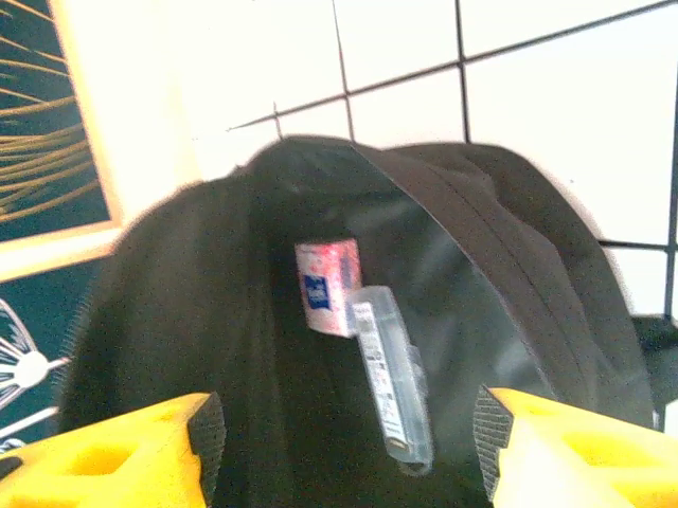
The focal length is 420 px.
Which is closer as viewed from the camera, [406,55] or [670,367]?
[670,367]

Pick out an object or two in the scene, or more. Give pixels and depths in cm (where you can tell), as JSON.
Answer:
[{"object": "clear plastic case", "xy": [395, 377]}, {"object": "small pink-and-white packet", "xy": [325, 287], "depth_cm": 28.9}]

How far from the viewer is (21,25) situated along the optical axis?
471 mm

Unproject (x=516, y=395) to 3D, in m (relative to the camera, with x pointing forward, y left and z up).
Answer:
(0.084, -0.036, -0.028)

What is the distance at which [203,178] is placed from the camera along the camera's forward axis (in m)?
0.553

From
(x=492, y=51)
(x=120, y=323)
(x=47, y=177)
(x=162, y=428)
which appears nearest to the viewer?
(x=162, y=428)

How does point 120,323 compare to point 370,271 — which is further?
point 370,271

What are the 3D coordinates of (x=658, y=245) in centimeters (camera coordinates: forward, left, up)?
(18.8, -14.5, 0.6)

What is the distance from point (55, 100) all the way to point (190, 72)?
165 mm

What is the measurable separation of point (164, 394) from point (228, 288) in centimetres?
5.5

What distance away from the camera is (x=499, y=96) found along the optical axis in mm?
224

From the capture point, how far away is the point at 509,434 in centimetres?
7.5

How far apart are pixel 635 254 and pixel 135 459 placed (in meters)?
0.220

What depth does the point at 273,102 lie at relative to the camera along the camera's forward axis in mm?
384

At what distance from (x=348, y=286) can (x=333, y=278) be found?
0.037ft

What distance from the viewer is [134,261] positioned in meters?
0.164

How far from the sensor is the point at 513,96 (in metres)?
0.219

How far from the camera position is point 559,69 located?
0.652 ft
